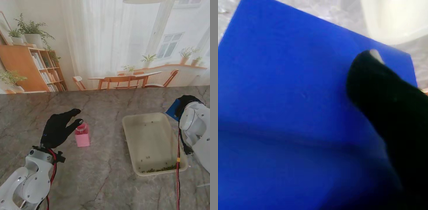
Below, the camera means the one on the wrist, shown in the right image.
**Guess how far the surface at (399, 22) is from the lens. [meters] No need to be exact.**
0.19 m

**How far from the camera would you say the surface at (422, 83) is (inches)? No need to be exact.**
14 in

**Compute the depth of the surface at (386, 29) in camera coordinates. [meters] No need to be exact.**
0.20 m

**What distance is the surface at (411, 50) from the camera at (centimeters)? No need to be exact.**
24 cm

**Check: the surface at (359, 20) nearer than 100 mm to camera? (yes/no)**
no

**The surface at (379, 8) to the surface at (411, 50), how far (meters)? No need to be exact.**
0.10 m

